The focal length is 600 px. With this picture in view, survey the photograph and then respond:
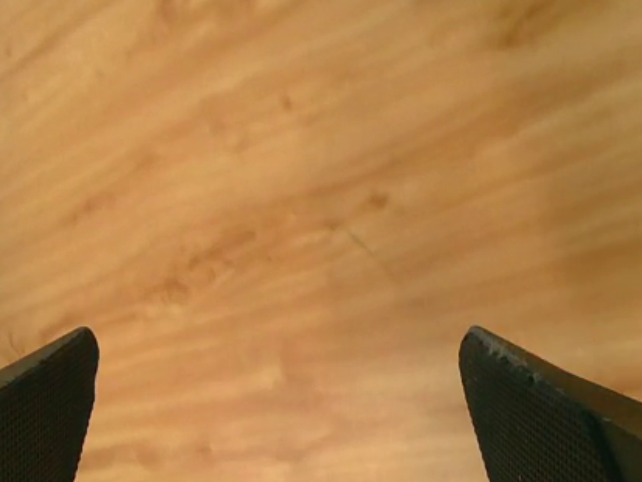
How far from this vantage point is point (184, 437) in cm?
36.4

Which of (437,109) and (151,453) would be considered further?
(151,453)

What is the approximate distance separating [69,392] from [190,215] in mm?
258

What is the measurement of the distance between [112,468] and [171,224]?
170mm

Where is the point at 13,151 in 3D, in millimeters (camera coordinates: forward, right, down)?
(478, -252, -73)

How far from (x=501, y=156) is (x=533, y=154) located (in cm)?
1.4

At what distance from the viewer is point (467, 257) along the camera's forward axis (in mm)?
290

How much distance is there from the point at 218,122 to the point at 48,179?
0.550 feet

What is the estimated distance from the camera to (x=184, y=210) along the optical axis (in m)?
0.380

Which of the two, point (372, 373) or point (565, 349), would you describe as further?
point (372, 373)

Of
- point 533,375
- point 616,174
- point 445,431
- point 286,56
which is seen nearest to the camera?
point 533,375

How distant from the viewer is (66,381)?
123mm

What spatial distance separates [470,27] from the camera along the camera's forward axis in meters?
0.300

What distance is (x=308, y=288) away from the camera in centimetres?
33.1

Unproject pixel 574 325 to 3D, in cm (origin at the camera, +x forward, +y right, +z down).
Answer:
(26.4, 10.9, 3.7)

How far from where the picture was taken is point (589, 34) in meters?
0.273

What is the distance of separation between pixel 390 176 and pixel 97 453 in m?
0.275

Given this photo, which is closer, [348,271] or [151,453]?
[348,271]

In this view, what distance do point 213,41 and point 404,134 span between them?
0.489 ft

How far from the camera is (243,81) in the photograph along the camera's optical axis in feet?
1.202

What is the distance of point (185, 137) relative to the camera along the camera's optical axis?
1.264 feet

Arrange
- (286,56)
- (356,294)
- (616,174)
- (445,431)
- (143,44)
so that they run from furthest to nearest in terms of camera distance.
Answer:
(143,44), (286,56), (356,294), (445,431), (616,174)

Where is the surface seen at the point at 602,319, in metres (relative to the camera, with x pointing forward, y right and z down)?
(0.259, 0.118, 0.033)
